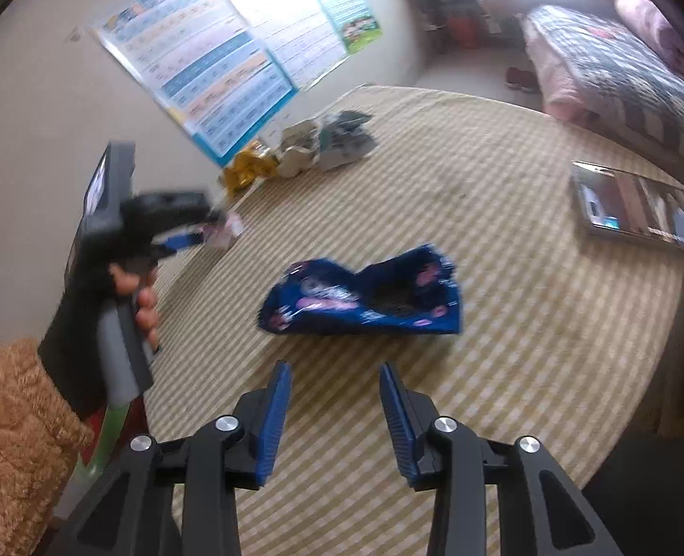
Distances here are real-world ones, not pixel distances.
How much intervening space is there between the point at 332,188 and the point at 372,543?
30.2 cm

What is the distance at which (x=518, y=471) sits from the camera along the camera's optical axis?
0.178 ft

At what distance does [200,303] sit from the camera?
0.932 feet

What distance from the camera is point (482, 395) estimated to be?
0.133m

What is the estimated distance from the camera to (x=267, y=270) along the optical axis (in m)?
0.265

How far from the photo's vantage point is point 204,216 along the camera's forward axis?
0.232 metres

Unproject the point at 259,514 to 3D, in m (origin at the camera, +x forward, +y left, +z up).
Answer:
(0.139, 0.054, -0.156)

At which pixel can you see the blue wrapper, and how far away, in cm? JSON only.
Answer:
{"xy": [366, 297], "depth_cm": 18.7}

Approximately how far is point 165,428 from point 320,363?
180 mm

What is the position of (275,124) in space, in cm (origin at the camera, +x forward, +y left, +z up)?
(77.7, 19.5, 46.8)

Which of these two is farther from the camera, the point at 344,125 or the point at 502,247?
the point at 344,125

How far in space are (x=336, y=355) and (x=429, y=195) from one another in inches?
5.87

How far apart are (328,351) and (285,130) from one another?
29.2 cm

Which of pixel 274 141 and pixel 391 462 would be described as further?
pixel 274 141

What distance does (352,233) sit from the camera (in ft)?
0.799

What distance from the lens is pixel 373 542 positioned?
0.108 m

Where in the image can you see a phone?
(640, 207)

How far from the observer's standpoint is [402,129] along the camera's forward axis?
30.3 cm

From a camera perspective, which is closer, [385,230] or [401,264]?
[401,264]
